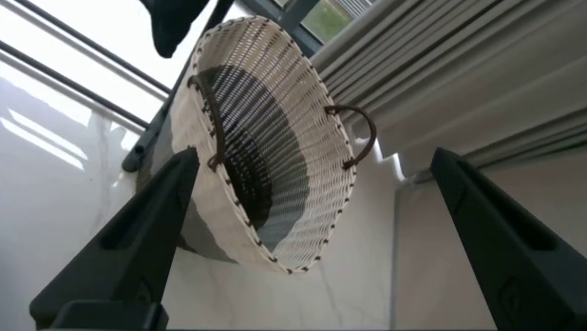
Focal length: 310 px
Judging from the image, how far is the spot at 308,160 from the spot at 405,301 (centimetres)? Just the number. 76.8
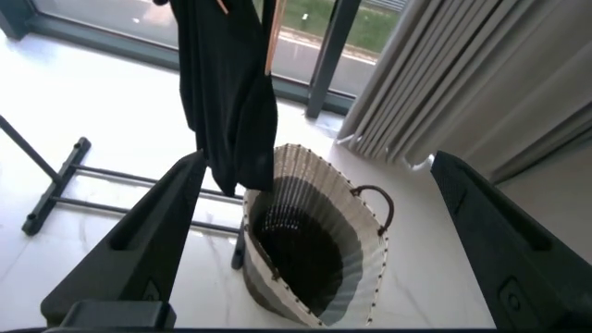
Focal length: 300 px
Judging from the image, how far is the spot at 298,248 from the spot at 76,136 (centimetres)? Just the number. 98.0
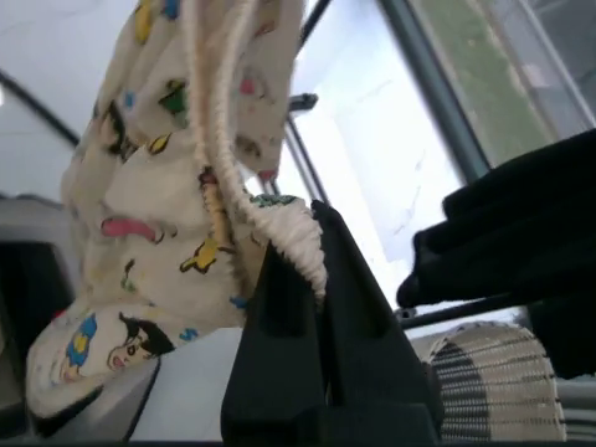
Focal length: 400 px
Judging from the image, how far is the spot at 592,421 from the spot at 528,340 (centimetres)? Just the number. 55.0
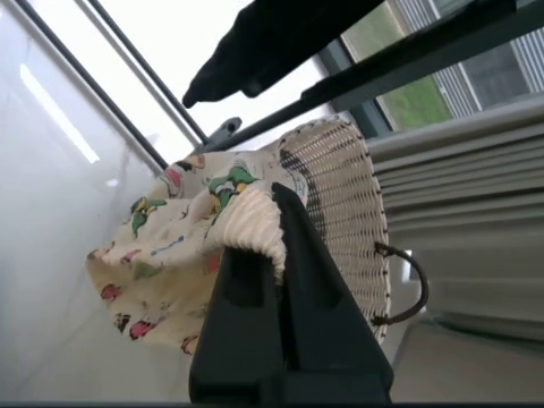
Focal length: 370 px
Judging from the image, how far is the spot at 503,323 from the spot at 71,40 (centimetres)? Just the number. 153.7
